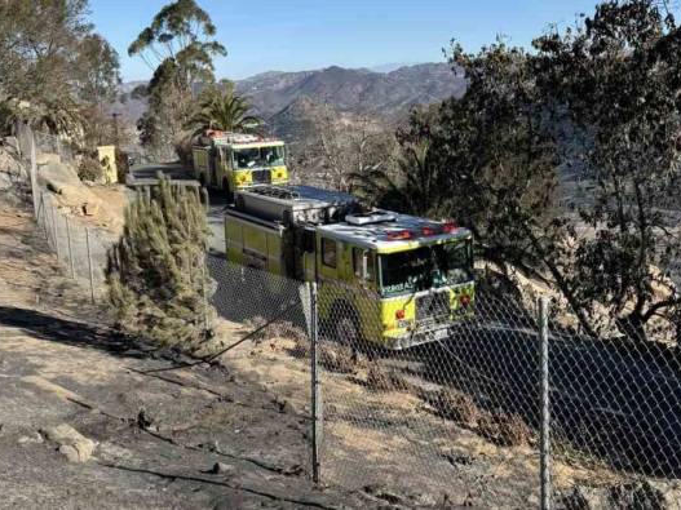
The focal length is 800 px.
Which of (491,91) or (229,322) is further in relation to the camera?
(491,91)

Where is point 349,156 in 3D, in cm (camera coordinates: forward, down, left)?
(3687, -454, -42)

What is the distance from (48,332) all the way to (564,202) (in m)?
14.7

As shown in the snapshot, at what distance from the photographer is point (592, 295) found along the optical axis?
53.1ft

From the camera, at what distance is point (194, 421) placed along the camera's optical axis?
28.5 ft

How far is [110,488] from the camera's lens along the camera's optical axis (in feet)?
19.9

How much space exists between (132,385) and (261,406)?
1.62 metres

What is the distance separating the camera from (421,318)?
12915 mm

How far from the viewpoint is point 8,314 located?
1290 cm

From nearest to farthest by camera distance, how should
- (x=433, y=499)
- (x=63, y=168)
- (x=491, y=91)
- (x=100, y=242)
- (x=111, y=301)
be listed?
1. (x=433, y=499)
2. (x=111, y=301)
3. (x=491, y=91)
4. (x=100, y=242)
5. (x=63, y=168)

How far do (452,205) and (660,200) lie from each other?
5332mm

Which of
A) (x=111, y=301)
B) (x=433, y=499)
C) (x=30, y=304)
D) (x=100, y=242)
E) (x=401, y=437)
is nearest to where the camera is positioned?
(x=433, y=499)

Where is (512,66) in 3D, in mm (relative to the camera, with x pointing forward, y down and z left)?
(17104, -4055, -3694)

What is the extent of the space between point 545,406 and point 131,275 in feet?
25.9

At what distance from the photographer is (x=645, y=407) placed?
11553 millimetres

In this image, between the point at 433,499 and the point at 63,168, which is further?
the point at 63,168

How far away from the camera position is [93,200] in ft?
91.4

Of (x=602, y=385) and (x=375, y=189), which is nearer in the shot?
(x=602, y=385)

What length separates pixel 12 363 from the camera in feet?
32.5

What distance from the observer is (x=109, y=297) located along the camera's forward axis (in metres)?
11.7

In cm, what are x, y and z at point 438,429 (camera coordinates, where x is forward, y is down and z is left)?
(948, 208, -117)

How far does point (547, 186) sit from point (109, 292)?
11.7 m

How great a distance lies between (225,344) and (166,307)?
50.6 inches
